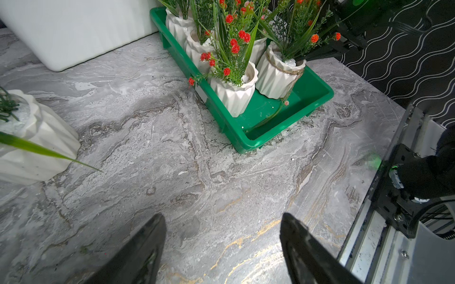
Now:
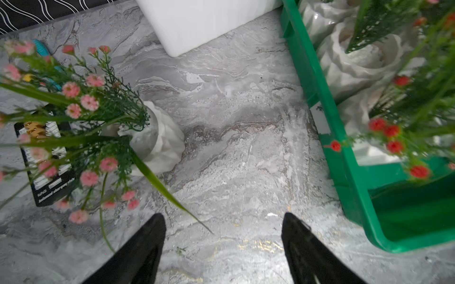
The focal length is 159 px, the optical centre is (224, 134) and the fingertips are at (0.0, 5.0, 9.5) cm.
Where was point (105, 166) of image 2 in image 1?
out of view
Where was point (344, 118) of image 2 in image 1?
[209, 80]
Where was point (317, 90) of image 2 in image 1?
[188, 68]
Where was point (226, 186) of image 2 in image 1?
[133, 165]
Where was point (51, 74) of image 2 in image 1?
out of view
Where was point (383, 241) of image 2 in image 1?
[248, 141]
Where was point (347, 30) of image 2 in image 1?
[195, 30]
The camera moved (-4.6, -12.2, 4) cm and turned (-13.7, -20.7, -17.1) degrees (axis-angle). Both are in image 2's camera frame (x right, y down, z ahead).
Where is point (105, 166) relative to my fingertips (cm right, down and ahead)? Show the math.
Same point in image 1: out of view, so can't triangulate
Estimated depth ≈ 11.2 cm
Right of the camera ≈ -8.4 cm
Down from the camera ≈ 2.1 cm
Offset = (right, down, depth) - fingertips = (-8.4, 2.1, 11.2) - (0.0, 5.0, 9.5) = (-8.4, -2.9, 1.7) cm
Between the fingers? no
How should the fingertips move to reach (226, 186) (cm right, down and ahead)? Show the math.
Same point in image 1: (133, 165)
Lens distortion: small
Without the rotation = (133, 165) rotated by (13.7, 20.7, 17.1) degrees = (199, 109)
Shift in y = 109 - 186 = -77 px
Pixels from centre = 109 - 134 = -25 px
Depth = (focal length * move down - pixels from centre * move ahead) / shift = (159 * (-12.2) - (-25) * 4) / (-77) = (-1939.8 - (-100)) / (-77) = -1839.8 / (-77) = 23.9 cm
Right of the camera ≈ 0.2 cm
Down from the camera ≈ 7.3 cm
Offset = (right, down, depth) - fingertips = (0.2, 7.3, 23.9) - (0.0, 5.0, 9.5) = (0.2, 2.3, 14.4) cm
Between the fingers? no
